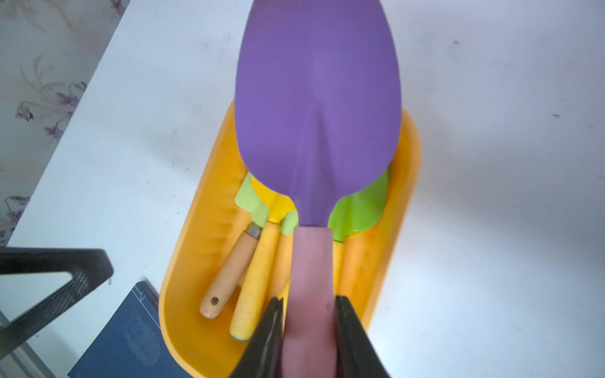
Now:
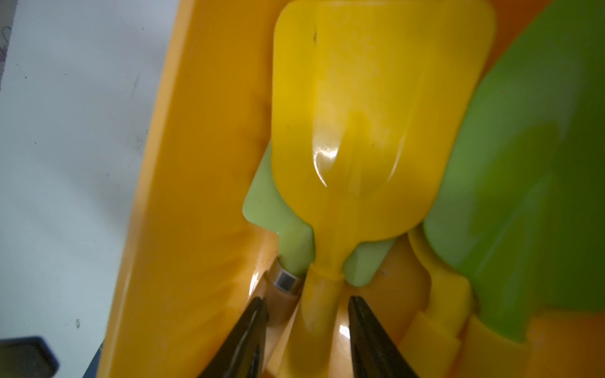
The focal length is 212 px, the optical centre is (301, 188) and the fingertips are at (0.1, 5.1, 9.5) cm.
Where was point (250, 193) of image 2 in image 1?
[239, 191]
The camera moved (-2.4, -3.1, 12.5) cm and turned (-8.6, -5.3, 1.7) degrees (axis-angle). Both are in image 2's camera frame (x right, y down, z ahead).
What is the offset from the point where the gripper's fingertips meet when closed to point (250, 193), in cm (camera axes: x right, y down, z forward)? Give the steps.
Match in image 1: (239, 191)
Lens distortion: small
Without the rotation = (239, 191) rotated by (8.6, 5.3, -1.7) degrees = (259, 161)
Shift in y = 161 - 193 = -32 px
Pixels from centre = 161 - 188 = -27 px
Depth = (focal length * move down - pixels from centre * move ahead) / shift = (212 * (-3.1) - (-27) * 12.5) / (-32) = (-657.2 - (-337.5)) / (-32) = -319.7 / (-32) = 10.0 cm
Right of the camera = (x - centre x) * depth / focal length = (250 - 301) * 10.0 / 212 = -2.4 cm
Down from the camera = (y - centre y) * depth / focal length = (193 - 188) * 10.0 / 212 = 0.2 cm
From the fingertips = (right, down, depth) - fingertips = (-2.4, 0.2, 10.0) - (0.1, 5.1, 9.5) = (-2.5, -4.9, 0.5) cm
Would the fingertips close on that exact spot? no
